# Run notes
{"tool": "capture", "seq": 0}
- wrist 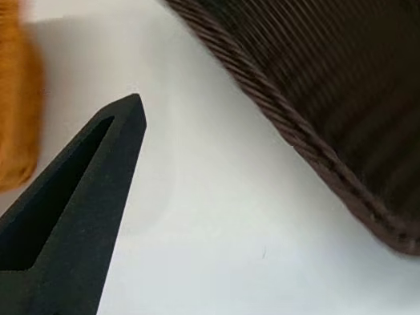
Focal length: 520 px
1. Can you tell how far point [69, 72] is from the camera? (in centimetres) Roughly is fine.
From the lens, point [69, 72] is about 46cm away.
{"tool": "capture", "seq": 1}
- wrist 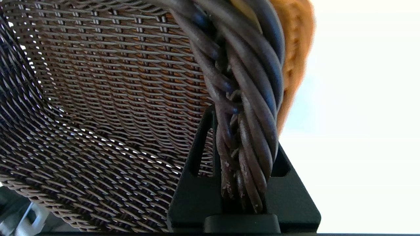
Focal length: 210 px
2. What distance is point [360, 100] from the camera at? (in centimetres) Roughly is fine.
The camera depth at point [360, 100] is 24cm.
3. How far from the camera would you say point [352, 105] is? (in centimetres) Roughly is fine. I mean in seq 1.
Seen from the camera, point [352, 105] lies at a depth of 25cm.
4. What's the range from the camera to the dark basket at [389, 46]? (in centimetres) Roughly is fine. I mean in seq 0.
Judging by eye, the dark basket at [389, 46] is 38cm from the camera.
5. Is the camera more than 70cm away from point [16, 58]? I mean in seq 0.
no
